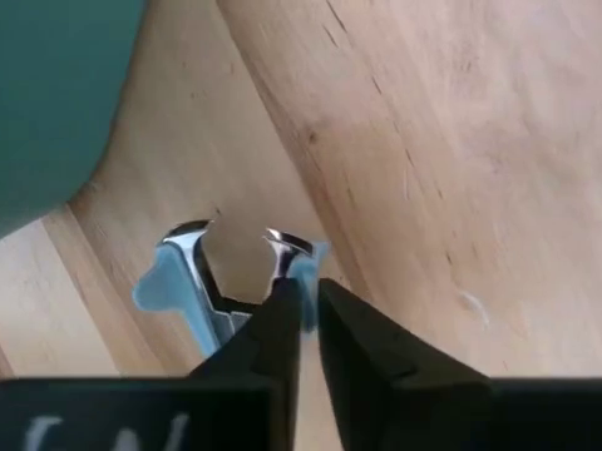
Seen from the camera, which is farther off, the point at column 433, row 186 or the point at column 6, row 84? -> point at column 433, row 186
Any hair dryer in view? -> No.
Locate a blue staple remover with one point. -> column 205, row 278
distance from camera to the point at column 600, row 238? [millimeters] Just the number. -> 128
